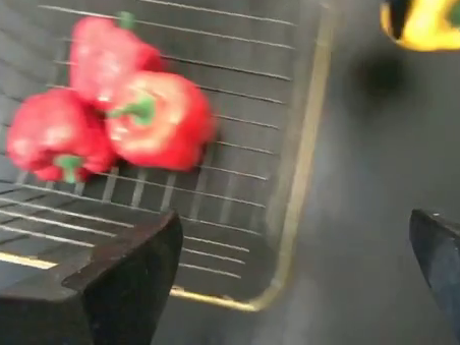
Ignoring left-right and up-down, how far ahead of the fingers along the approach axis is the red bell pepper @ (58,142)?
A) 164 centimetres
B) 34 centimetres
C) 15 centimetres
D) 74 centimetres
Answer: C
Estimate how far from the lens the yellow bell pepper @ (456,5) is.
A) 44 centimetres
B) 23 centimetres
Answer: B
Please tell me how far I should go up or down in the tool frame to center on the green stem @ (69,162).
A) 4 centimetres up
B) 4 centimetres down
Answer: B
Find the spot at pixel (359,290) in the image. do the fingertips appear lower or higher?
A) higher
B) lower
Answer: A
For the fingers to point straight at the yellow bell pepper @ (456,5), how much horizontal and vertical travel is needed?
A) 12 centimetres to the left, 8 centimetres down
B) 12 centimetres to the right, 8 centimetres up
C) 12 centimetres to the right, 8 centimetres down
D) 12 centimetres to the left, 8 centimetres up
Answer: B
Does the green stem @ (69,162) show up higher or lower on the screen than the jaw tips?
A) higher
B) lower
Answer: A
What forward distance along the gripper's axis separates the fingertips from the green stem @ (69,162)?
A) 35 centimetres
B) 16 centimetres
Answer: B
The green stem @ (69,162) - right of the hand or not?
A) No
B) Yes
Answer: A
